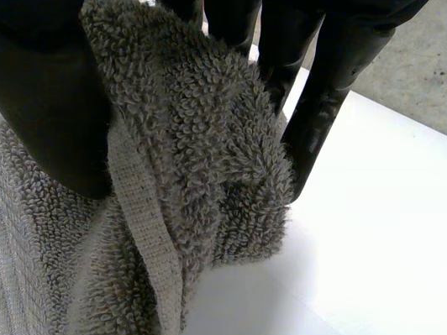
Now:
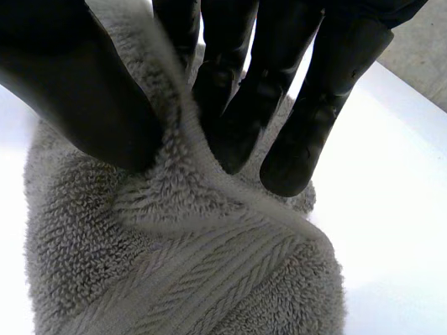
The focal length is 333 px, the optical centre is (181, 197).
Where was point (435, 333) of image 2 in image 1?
[344, 219]
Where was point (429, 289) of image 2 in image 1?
[334, 192]
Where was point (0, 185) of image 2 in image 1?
out of view
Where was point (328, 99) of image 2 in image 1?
on the gripper
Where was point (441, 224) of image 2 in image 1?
[334, 149]
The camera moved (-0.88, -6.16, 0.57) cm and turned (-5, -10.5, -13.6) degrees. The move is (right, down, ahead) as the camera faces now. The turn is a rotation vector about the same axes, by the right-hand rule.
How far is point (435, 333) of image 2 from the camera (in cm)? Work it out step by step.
In image 1: (344, 219)
Lens distortion: small
Corrected for the turn = (344, 219) rotated by (5, 10.5, 13.6) degrees = (418, 240)
Disparity in y = 240 − 333 = -93 px
Pixels from centre = 240 − 197 = 43 px
Depth = (focal length × move down − pixels from centre × move ahead) / disparity = (333 × (-6.16) − 43 × 0.57) / (-93) = (-2051.28 − 24.51) / (-93) = -2075.79 / (-93) = 22.3 cm
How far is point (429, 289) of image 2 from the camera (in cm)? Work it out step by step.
In image 1: (334, 192)
Lens distortion: small
Corrected for the turn = (334, 192) rotated by (5, 10.5, 13.6) degrees = (415, 209)
Disparity in y = 209 − 289 = -80 px
Pixels from centre = 209 − 197 = 12 px
Depth = (focal length × move down − pixels from centre × move ahead) / disparity = (333 × (-6.16) − 12 × 0.57) / (-80) = (-2051.28 − 6.84) / (-80) = -2058.12 / (-80) = 25.7 cm
